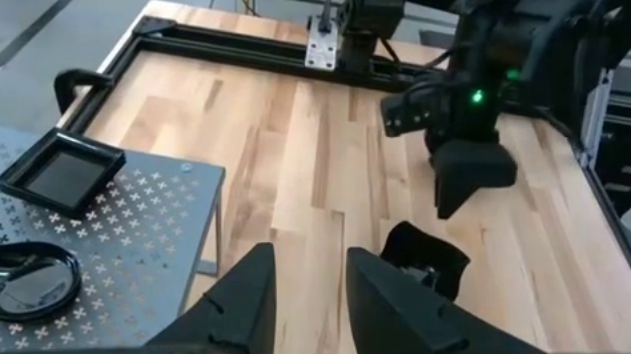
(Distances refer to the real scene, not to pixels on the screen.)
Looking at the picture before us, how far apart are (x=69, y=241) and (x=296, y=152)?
0.36 m

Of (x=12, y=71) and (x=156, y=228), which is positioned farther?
(x=12, y=71)

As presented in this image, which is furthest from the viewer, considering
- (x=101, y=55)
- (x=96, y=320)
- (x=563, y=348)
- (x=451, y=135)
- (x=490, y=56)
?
(x=101, y=55)

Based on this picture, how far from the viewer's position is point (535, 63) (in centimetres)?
33.5

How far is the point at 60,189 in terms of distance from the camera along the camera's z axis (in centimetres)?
29.0

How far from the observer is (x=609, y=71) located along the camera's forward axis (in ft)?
2.29

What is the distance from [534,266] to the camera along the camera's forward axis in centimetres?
54.0

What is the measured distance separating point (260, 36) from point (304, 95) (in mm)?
155

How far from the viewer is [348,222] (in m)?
0.54

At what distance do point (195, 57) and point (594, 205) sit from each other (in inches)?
25.55

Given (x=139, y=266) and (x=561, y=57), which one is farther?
(x=561, y=57)

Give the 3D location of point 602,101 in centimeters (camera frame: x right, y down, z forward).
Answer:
(43.4, -11.4, 69.6)

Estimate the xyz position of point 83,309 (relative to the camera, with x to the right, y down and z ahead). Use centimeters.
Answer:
(-14.3, 8.1, 25.0)

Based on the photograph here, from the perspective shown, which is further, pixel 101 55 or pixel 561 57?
pixel 101 55

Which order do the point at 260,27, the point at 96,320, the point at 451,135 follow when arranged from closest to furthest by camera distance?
the point at 96,320
the point at 451,135
the point at 260,27

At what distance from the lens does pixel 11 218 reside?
0.28 m

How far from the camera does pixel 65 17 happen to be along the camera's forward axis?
227.9 cm

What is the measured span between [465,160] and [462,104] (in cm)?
6.4

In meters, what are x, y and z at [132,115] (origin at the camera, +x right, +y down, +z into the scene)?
(-0.263, -0.089, 0.600)

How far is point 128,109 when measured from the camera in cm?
60.7

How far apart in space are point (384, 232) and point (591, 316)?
24.5 centimetres

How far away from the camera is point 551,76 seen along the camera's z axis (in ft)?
1.11

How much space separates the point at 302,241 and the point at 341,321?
104 mm
